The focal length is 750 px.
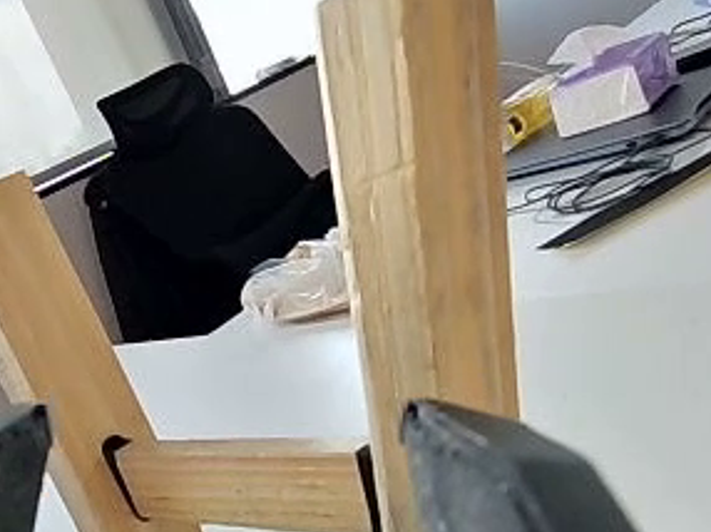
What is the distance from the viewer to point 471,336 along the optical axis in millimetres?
144

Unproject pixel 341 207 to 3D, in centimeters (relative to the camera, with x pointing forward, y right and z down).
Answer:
(14.3, -0.3, -1.1)

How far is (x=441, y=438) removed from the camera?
90 millimetres

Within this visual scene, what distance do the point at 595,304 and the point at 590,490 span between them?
479 mm

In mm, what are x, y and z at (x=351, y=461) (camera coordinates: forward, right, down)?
(178, -1, 47)

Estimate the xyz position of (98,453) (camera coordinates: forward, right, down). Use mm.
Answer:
(229, -82, 60)

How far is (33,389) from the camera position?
221 millimetres

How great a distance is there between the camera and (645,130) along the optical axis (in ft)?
2.732

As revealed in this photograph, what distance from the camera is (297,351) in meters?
0.666

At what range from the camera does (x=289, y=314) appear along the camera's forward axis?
744 mm

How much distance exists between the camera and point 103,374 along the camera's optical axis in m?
0.238

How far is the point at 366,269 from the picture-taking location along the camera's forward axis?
14.2 cm

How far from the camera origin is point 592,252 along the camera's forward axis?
0.628m
